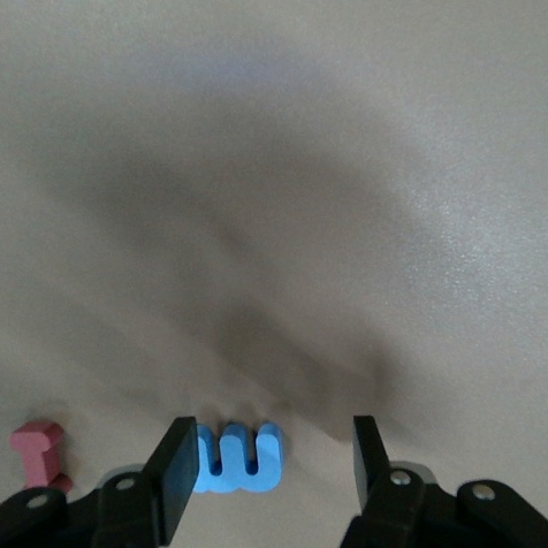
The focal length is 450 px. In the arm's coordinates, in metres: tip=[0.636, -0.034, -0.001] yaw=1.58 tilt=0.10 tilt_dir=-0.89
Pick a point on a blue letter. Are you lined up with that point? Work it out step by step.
Blue letter: pixel (237, 458)
Where the gripper would land: (275, 435)
Gap right in the image ~ -0.014 m
Gap up in the image ~ -0.008 m
Image right, in the arm's axes = (cos(yaw), sin(yaw)) = (cos(1.58), sin(1.58)) = (-0.009, 1.000)
Image up, in the arm's axes = (-sin(yaw), cos(yaw)) = (-1.000, -0.009)
Move = gap right * image right + gap up * image up = -0.014 * (-0.009, 1.000) + (-0.008) * (-1.000, -0.009) = (0.008, -0.014) m
New position = tip + move = (0.636, -0.034) + (0.008, -0.014) = (0.644, -0.048) m
Distance to move = sqrt(0.008**2 + (-0.014)**2) = 0.016 m
Lined up (within 0.02 m)? 0.016 < 0.02, so yes
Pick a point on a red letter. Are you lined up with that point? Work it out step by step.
Red letter: pixel (39, 450)
Where the gripper would land: (275, 435)
Gap right in the image ~ -0.090 m
Gap up in the image ~ -0.007 m
Image right, in the arm's axes = (cos(yaw), sin(yaw)) = (cos(1.58), sin(1.58)) = (-0.009, 1.000)
Image up, in the arm's axes = (-sin(yaw), cos(yaw)) = (-1.000, -0.009)
Move = gap right * image right + gap up * image up = -0.090 * (-0.009, 1.000) + (-0.007) * (-1.000, -0.009) = (0.008, -0.090) m
New position = tip + move = (0.636, -0.034) + (0.008, -0.090) = (0.644, -0.124) m
Distance to move = sqrt(0.008**2 + (-0.090)**2) = 0.090 m
Lined up (within 0.02 m)? 0.090 >= 0.02, so no
